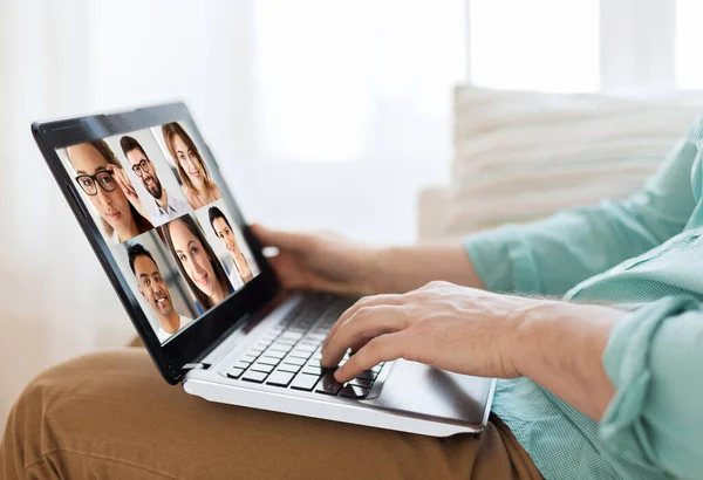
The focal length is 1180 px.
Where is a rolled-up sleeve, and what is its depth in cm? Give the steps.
Pixel: (588, 232)
Opposite edges: (483, 281), (689, 187)
Apparent size = √((689 - 483)² + (281 - 187)²) = 226 px
True size ≈ 25.3 cm
Distance = focal length × true size / apparent size = 1180 × 25.3 / 226 = 132.1 cm
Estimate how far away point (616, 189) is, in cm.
146.6
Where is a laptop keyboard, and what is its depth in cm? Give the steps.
Pixel: (302, 352)
Opposite edges: (227, 371), (382, 363)
Apparent size = √((382 - 227)² + (371 - 363)²) = 155 px
True size ≈ 14.4 cm
Distance = focal length × true size / apparent size = 1180 × 14.4 / 155 = 109.6 cm
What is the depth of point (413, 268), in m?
1.34
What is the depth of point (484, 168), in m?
1.55
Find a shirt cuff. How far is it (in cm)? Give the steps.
Pixel: (635, 374)
Opposite edges: (618, 448), (650, 303)
Apparent size = √((650 - 618)² + (448 - 303)²) = 148 px
True size ≈ 11.0 cm
Distance = focal length × true size / apparent size = 1180 × 11.0 / 148 = 87.7 cm
